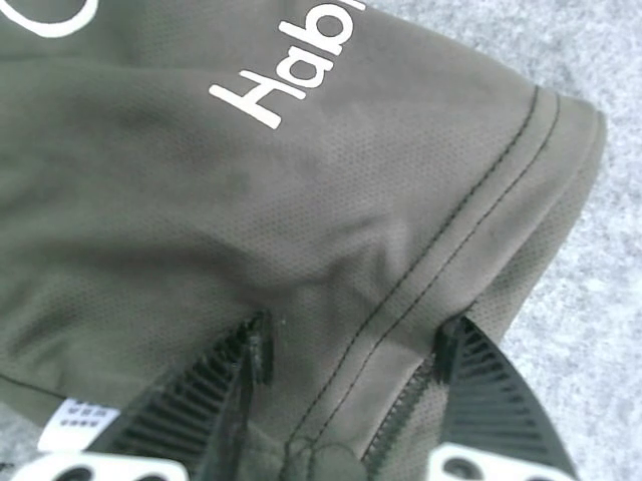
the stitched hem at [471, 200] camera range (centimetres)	14
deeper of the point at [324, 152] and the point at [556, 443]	point at [324, 152]
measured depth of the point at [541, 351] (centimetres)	14
